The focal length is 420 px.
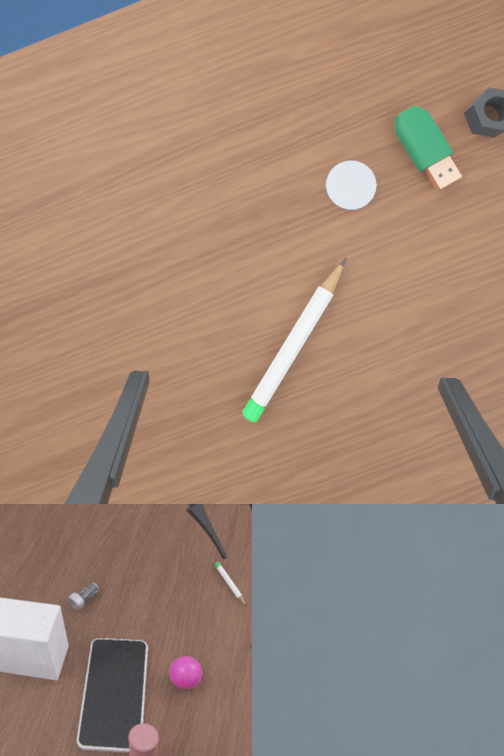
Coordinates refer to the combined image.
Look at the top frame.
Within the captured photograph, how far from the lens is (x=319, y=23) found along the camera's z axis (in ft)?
0.710

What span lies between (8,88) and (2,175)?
0.153 ft

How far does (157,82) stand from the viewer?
0.217 meters

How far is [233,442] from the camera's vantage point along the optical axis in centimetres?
20.2

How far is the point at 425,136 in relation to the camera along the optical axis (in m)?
0.201

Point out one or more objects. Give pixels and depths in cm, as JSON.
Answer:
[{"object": "USB stick", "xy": [427, 146], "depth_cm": 20.0}, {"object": "nut", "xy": [500, 105], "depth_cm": 20.6}, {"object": "coin", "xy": [351, 185], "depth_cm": 20.8}, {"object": "pencil", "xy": [292, 346], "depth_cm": 19.7}]

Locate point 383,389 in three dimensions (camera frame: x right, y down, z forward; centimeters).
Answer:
(6.3, 6.6, 20.2)

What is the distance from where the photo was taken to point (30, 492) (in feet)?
0.669

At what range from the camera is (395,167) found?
210 mm

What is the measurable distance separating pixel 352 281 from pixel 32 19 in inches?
52.02

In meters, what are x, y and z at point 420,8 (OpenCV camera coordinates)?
(0.086, -0.125, 0.215)

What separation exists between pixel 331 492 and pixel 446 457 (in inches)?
2.23

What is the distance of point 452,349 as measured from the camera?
20.2 cm

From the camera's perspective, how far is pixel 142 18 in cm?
22.0

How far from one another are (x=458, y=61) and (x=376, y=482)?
0.691 feet
